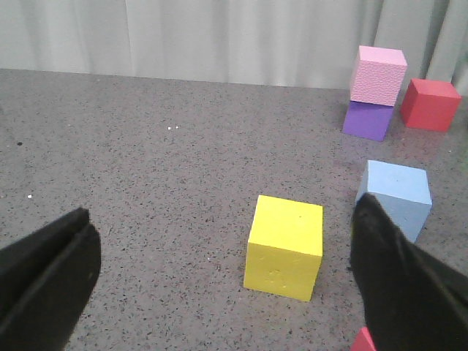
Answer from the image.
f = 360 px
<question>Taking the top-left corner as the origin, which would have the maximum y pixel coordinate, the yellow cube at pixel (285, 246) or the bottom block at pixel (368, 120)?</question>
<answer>the yellow cube</answer>
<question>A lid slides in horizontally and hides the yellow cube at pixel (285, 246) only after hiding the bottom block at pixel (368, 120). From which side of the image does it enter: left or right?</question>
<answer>right</answer>
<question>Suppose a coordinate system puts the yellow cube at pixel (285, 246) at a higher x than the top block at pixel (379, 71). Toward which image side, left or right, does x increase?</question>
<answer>left</answer>
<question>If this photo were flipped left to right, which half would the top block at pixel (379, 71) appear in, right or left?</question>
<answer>left</answer>
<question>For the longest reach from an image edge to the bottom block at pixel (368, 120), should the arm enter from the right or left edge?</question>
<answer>left</answer>
